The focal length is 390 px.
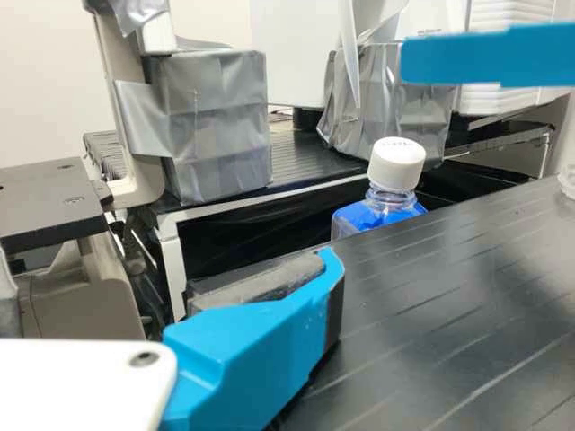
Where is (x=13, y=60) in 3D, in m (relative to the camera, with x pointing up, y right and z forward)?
(0.341, -0.599, 0.865)

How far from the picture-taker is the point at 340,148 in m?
0.44

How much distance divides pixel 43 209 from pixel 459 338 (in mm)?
248

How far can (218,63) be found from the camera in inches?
11.43

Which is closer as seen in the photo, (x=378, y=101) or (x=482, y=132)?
(x=378, y=101)

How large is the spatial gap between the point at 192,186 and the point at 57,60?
81.0 cm

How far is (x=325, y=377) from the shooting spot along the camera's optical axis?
14.1cm

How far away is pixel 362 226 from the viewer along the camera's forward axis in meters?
0.30

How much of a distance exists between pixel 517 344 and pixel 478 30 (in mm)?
357

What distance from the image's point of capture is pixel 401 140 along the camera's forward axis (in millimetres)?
299

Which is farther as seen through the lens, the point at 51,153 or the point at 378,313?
the point at 51,153

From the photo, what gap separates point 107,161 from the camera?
50.1cm

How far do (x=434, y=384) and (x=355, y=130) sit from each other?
1.026ft

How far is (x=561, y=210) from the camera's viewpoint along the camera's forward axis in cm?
27.8

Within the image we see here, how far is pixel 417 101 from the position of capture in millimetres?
376

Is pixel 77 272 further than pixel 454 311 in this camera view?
Yes

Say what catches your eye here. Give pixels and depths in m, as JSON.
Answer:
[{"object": "white cap", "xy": [395, 162], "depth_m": 0.274}]

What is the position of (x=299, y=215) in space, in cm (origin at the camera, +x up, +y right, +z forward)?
(0.2, 2.0, 63.6)
